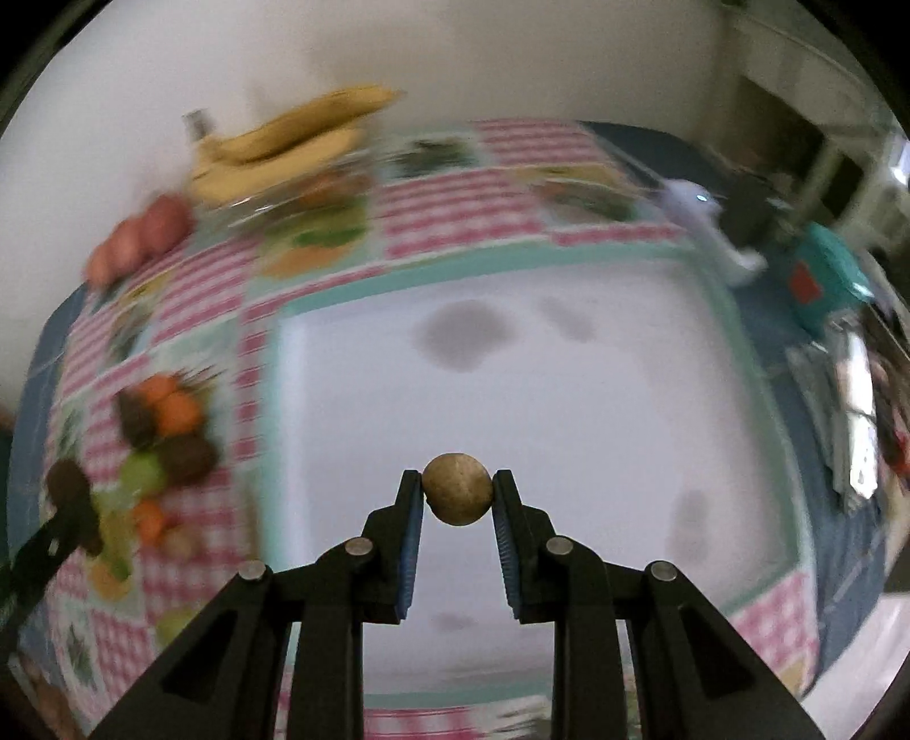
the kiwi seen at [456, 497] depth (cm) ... 10.2
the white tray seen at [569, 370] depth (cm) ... 19.6
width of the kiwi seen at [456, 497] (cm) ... 2.1
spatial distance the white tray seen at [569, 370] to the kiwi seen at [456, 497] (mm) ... 123
